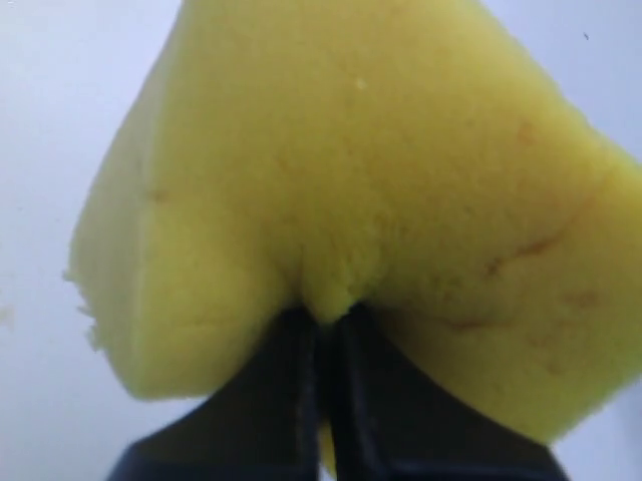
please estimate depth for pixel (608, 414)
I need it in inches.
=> 14.1 inches
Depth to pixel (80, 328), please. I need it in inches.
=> 11.4 inches
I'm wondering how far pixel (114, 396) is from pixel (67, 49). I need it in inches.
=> 8.4 inches
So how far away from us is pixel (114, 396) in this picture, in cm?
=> 28.8 centimeters
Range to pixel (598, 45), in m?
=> 0.401 meters
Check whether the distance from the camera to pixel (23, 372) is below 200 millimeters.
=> no
